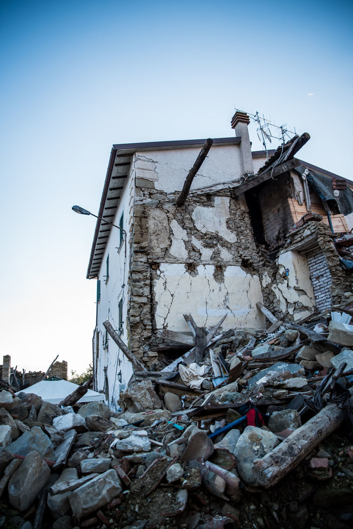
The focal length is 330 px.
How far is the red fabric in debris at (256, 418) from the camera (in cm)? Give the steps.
Endpoints: (254, 407), (254, 426)
Actual size ~ 21.7 cm
Size in the image = 426 - 407 = 19 px
Distance from the camera = focal length * actual size / size in the image = 330 * 21.7 / 19 = 376.9 cm
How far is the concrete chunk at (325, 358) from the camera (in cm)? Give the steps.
Endpoints: (315, 356), (334, 356)
Actual size ~ 29.7 cm
Size in the image = 334 - 315 = 19 px
Distance from the camera = focal length * actual size / size in the image = 330 * 29.7 / 19 = 515.8 cm
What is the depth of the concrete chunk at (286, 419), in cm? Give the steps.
Endpoints: (267, 426), (300, 420)
Actual size ~ 38.6 cm
Size in the image = sqrt((300 - 267)**2 + (426 - 420)**2) = 34 px
Distance from the camera = focal length * actual size / size in the image = 330 * 38.6 / 34 = 374.6 cm
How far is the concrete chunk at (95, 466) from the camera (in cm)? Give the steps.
Endpoints: (79, 466), (110, 465)
Actual size ~ 31.4 cm
Size in the image = sqrt((110 - 79)**2 + (466 - 465)**2) = 31 px
Distance from the camera = focal length * actual size / size in the image = 330 * 31.4 / 31 = 334.3 cm
